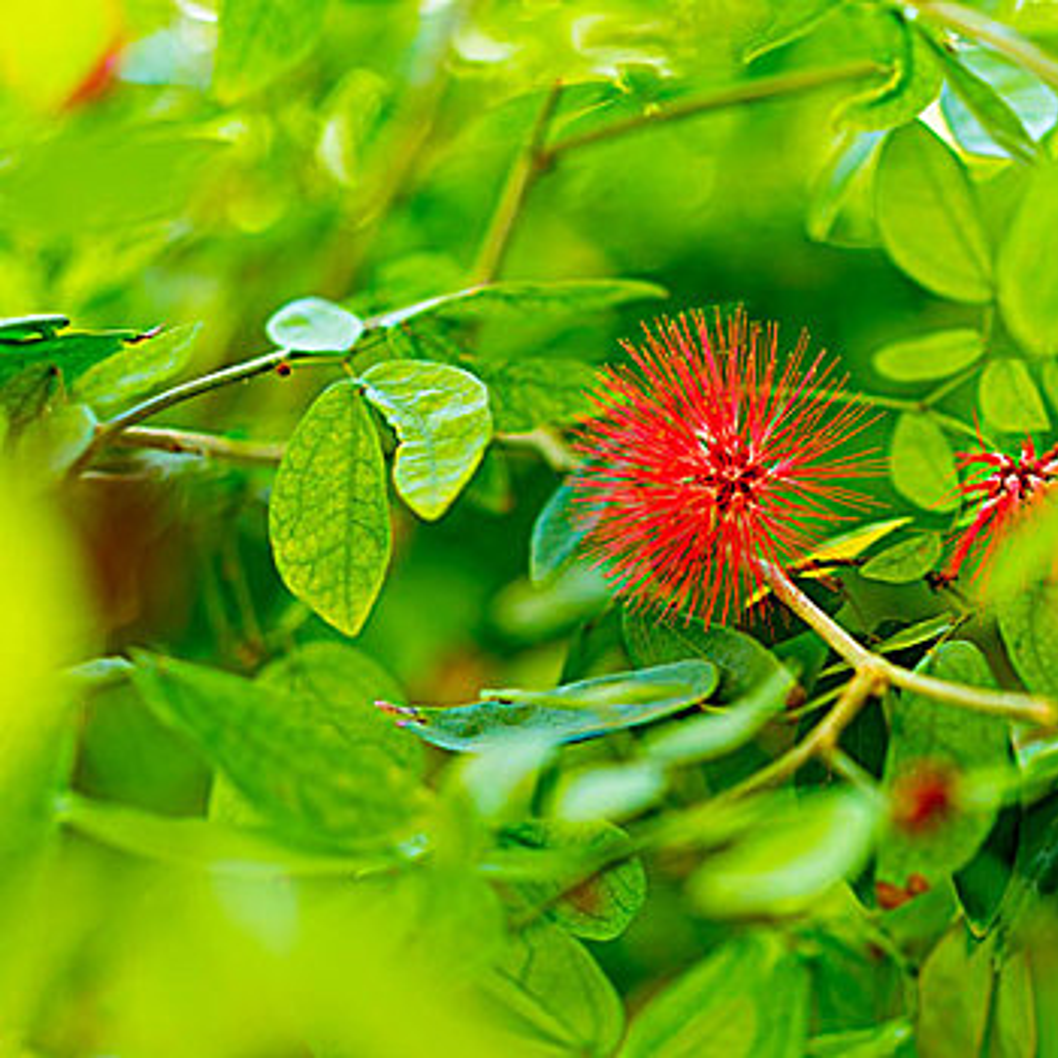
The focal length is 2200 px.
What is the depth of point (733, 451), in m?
0.41
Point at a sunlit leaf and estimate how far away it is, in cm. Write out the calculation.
Location: (430, 427)
Endpoints: (415, 361), (448, 506)
Size in the image = sqrt((448 - 415)^2 + (506 - 361)^2) = 149 px
Physical size ≈ 2.4 cm
Distance = focal length * physical size / size in the image = 2200 * 2.4 / 149 = 35.4 cm
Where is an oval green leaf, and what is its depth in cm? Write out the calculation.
Location: (285, 754)
Endpoints: (134, 660), (409, 826)
Size in the image = sqrt((409 - 134)^2 + (826 - 660)^2) = 321 px
Physical size ≈ 4.3 cm
Distance = focal length * physical size / size in the image = 2200 * 4.3 / 321 = 29.5 cm
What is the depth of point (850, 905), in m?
0.38
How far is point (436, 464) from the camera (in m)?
0.34
